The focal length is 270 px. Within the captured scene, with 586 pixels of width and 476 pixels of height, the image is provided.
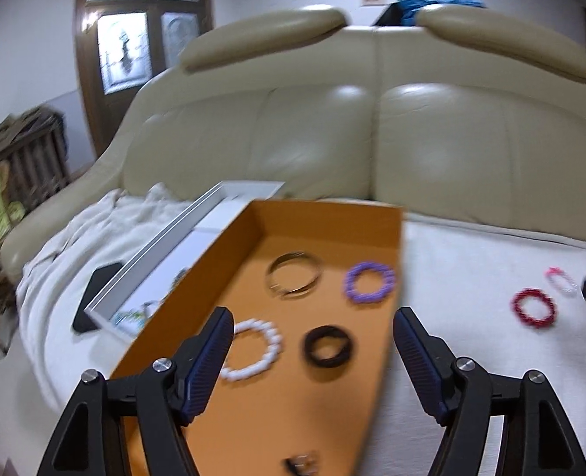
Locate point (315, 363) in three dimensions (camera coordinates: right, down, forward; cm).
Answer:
(1.8, 10.5, 20.9)

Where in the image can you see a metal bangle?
[294,275]

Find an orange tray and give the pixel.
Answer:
(381, 382)

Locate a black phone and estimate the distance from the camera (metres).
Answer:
[87,311], 0.254 metres

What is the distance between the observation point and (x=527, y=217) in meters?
0.309

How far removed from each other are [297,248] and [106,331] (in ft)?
0.923

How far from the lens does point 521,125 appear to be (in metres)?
0.304

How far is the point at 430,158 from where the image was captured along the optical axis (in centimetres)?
38.9

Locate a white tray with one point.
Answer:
[171, 255]

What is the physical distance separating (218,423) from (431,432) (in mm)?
171

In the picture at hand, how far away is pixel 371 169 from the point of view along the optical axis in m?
0.460

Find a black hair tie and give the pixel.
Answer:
(327, 347)

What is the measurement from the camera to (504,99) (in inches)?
12.96

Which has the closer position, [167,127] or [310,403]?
[310,403]

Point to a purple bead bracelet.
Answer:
(369, 283)

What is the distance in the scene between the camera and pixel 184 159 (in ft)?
1.887

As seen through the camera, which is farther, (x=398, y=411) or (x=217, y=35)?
(x=217, y=35)

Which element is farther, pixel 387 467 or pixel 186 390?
pixel 387 467

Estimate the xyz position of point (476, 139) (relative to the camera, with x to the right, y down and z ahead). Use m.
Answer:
(0.298, -0.165, 0.345)

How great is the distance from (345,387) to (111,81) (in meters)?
3.234

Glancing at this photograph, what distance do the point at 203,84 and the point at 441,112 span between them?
0.643 m

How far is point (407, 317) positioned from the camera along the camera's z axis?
10.0cm

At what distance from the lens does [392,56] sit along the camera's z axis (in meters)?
0.478
